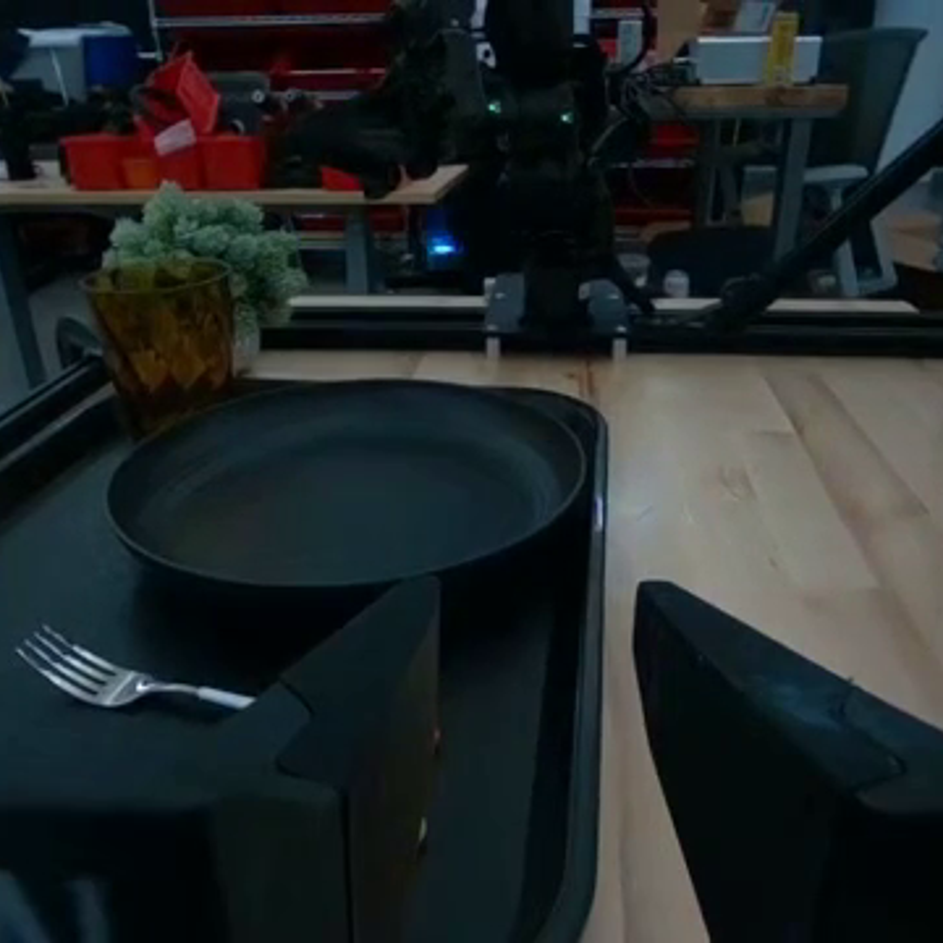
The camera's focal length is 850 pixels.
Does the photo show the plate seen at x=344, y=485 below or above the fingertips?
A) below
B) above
B

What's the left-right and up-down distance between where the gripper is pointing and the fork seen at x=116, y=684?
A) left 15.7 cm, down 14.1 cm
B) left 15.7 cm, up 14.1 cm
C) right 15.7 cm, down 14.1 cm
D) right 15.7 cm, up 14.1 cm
A

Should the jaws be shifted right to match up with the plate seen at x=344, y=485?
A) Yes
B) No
B

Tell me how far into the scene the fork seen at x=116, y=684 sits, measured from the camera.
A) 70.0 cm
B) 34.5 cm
B

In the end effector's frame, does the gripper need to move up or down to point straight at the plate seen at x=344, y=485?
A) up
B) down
B

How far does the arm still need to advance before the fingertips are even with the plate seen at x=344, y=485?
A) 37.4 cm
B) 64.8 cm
A

